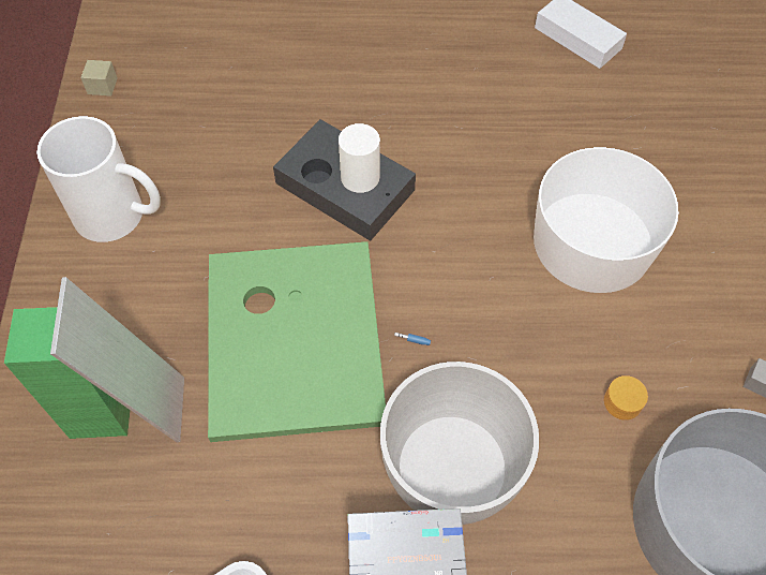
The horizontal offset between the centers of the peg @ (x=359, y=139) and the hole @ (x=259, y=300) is 17.6 cm.
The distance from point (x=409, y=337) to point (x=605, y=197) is 28.3 cm.
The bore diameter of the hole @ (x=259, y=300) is 3.3 cm.
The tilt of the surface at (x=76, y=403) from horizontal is 90 degrees.
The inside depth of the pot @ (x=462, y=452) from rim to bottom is 8.4 cm.
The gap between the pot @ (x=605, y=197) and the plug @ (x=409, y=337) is 15.1 cm.
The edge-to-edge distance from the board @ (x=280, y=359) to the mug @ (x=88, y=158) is 7.1 cm.
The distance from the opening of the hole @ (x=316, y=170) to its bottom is 2.1 cm.
